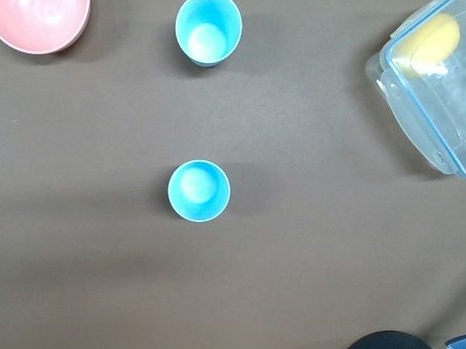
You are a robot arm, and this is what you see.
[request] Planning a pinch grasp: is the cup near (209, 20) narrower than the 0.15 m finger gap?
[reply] yes
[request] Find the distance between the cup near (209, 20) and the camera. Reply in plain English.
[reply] The depth of the cup near (209, 20) is 51.0 cm.
